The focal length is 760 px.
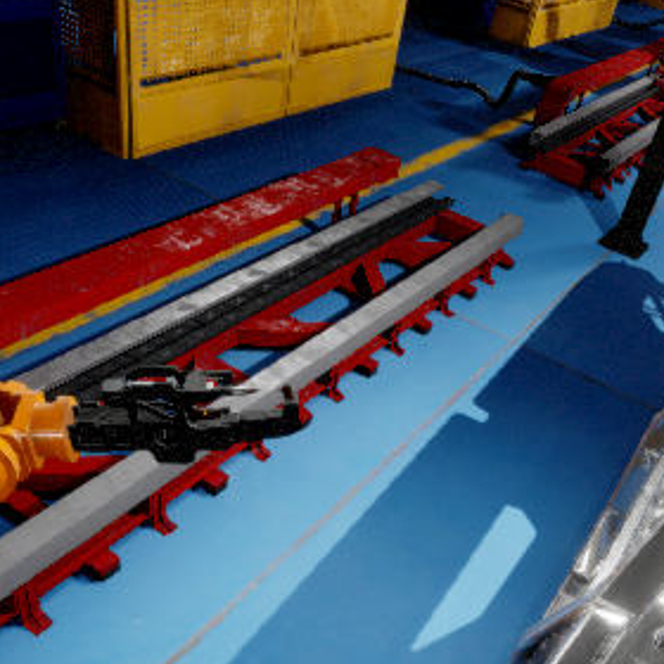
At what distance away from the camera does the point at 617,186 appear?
779 centimetres

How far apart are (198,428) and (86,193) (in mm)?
4375

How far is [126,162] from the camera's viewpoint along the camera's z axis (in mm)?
6392

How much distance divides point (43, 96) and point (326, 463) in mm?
4193

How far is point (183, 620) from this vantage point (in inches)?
114

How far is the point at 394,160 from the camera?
5611 millimetres

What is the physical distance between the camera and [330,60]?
8.19m

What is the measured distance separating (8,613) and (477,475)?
2.24 meters

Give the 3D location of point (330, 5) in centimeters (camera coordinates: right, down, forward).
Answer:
(2, -310, 784)

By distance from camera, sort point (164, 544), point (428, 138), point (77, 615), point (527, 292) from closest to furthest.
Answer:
point (77, 615)
point (164, 544)
point (527, 292)
point (428, 138)

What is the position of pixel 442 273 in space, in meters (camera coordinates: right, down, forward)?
(0.70, -0.34, 4.78)

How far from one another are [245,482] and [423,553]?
2.96 ft

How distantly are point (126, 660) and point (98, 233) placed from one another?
3.32 metres

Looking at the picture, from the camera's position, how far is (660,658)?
146cm

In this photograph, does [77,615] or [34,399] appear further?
[77,615]

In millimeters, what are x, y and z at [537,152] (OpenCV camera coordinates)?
(2023, -1696, 7564)

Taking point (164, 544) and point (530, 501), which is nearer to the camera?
point (164, 544)

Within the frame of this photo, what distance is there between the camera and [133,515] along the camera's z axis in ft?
10.5

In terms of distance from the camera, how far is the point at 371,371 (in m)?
4.38

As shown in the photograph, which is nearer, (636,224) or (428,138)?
(636,224)

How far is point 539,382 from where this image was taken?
4615 mm

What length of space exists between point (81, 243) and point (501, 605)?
3.60 metres

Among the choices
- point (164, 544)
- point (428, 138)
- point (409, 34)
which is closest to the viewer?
point (164, 544)
